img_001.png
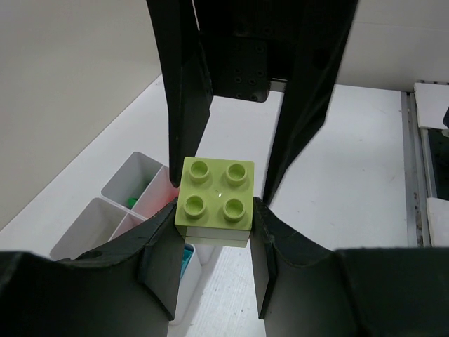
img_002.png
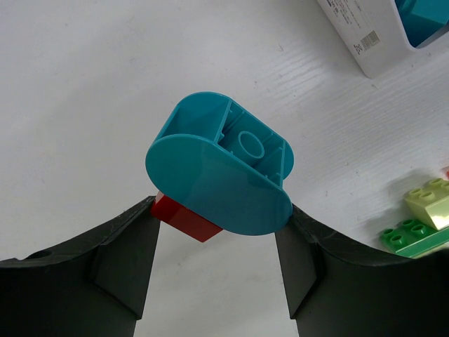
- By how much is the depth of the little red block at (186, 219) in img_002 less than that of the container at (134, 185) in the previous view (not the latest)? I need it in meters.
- 0.321 m
